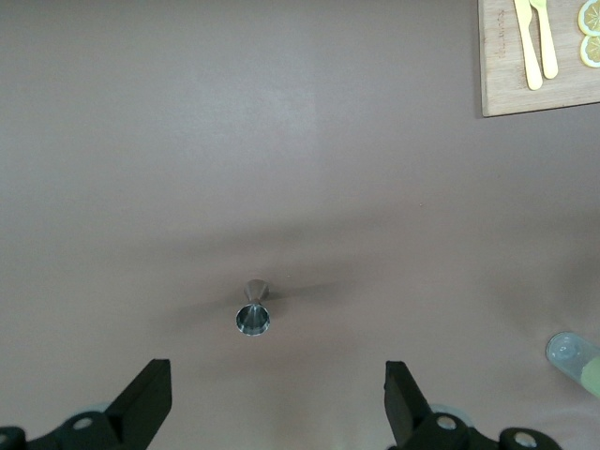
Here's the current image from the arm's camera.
1. How far is the spot at 264,260 from me, looking through this camera?
608 mm
2. Under 400 mm from the camera, the jigger at 253,314? Return a boolean.
false
3. The spot at 395,174 or the spot at 164,373: which one is farther away from the camera?
the spot at 395,174
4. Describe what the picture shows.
A plain greyish surface holds a small silvery metal jigger, part of a wooden board with pale utensils and lemon slices, and a clear and pale green object at the right edge, with two black gripper fingers at the bottom.
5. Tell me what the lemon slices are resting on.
The lemon slices are on a light wooden board, next to the pale utensils.
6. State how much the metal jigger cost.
Can't tell from the photo.
7. Camera distance of the spot at 507,322?
669 mm
